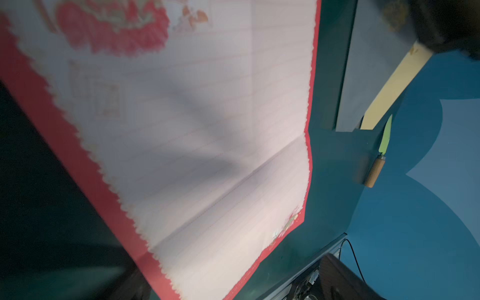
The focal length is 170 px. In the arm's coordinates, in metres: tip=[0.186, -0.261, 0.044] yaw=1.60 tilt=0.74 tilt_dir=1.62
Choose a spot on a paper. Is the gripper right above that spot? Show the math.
Paper: at (177, 82)
Spot straight below the gripper: (208, 223)
Error right in the image ~ -0.010 m
Error up in the image ~ 0.083 m
Image right, in the arm's axes = (cos(yaw), sin(yaw)) = (cos(1.60), sin(1.60)) = (-0.029, 1.000)
Image up, in the arm's axes = (-sin(yaw), cos(yaw)) = (-1.000, -0.029)
Move = error right * image right + error up * image up = -0.010 * (-0.029, 1.000) + 0.083 * (-1.000, -0.029) = (-0.083, -0.012) m
Goal = tip + move = (0.186, -0.261) + (-0.083, -0.012) = (0.103, -0.273) m
Length of the move = sqrt((-0.083)**2 + (-0.012)**2) = 0.084 m
Lined up (within 0.02 m)? 0.084 >= 0.02, so no
